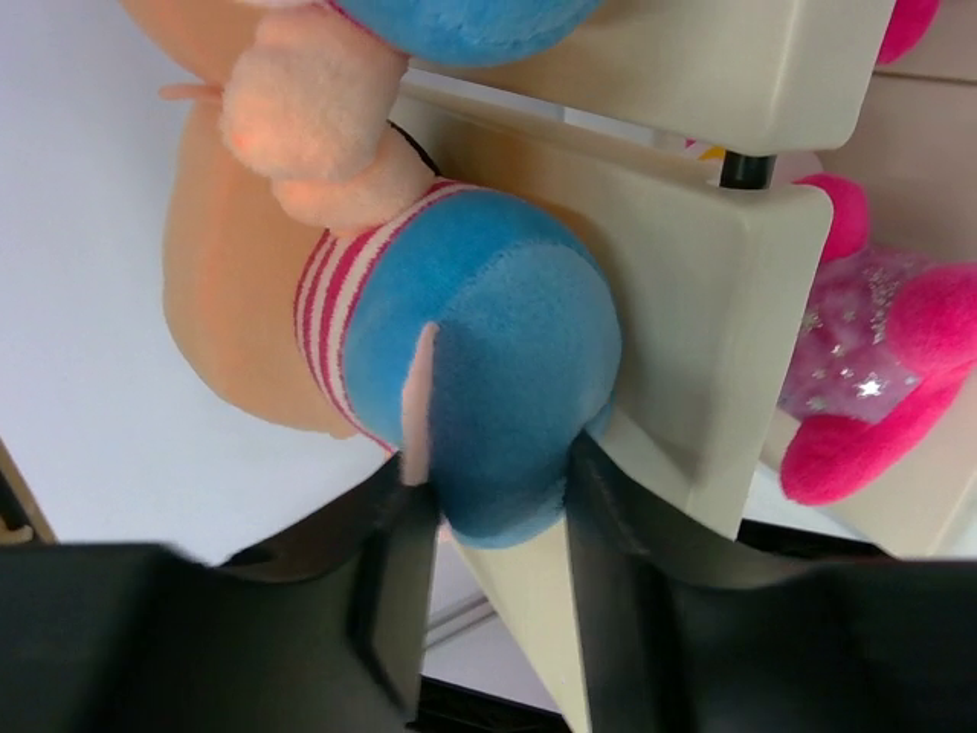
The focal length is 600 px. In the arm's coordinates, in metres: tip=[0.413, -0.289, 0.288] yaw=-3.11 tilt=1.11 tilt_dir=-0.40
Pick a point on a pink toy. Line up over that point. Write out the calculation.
Pink toy: at (883, 359)
Spot straight below the gripper: (903, 315)
Error right in the picture ≈ -0.006 m
Error up in the picture ≈ -0.024 m
Picture right, in the arm's axes = (cos(yaw), sin(yaw)) = (cos(-3.11), sin(-3.11)) = (-1.000, -0.032)
Picture up, in the arm's axes = (-sin(yaw), cos(yaw)) = (0.032, -1.000)
Move = error right · picture right + error up · picture up = -0.006 · (-1.000, -0.032) + (-0.024) · (0.032, -1.000) = (0.005, 0.024) m
Goal = tip + move = (0.413, -0.289) + (0.005, 0.024) = (0.418, -0.265) m
Distance to move = √(0.005² + 0.024²) = 0.025 m
Already lined up (within 0.02 m)? 0.025 ≥ 0.02, so no
